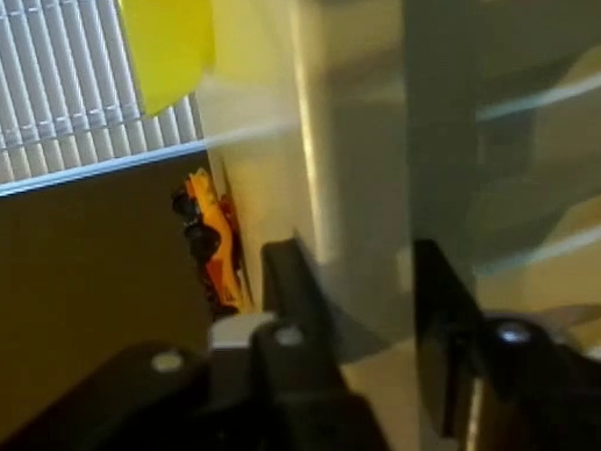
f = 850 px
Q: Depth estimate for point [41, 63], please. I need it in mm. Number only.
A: 2050
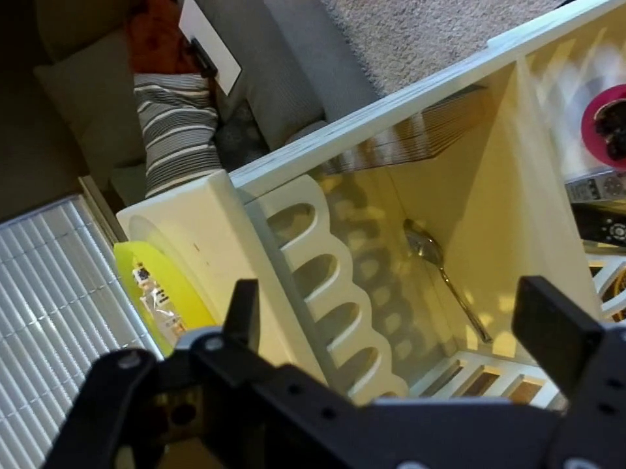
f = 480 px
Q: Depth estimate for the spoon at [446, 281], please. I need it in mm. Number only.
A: 664
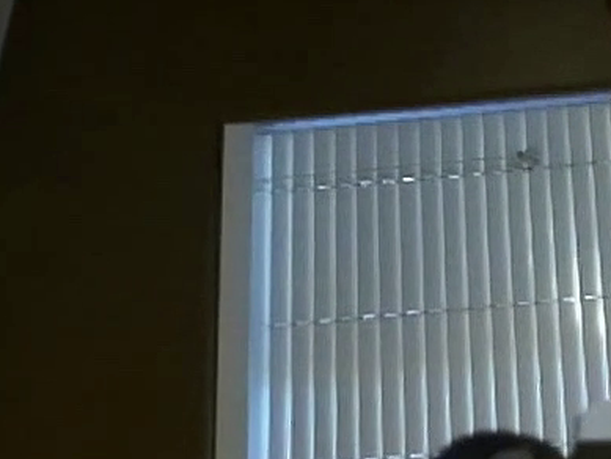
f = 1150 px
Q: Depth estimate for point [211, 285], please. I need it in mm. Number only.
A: 2367
